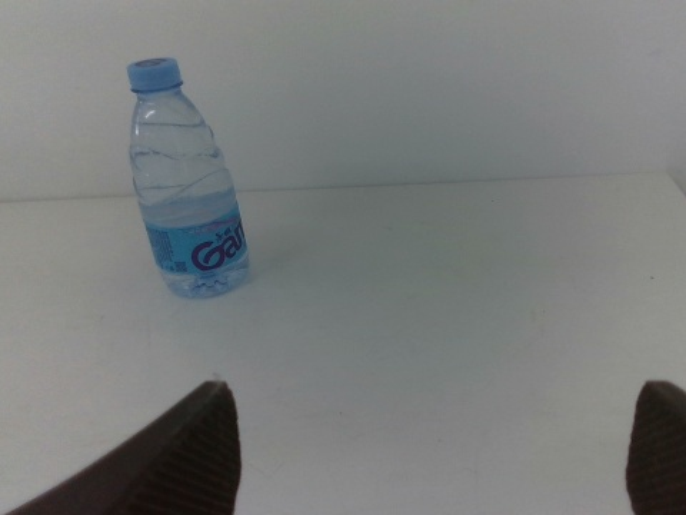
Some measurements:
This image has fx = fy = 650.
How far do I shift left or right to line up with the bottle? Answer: Left: 0.156 m.
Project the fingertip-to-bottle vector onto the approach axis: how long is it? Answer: Around 0.330 m.
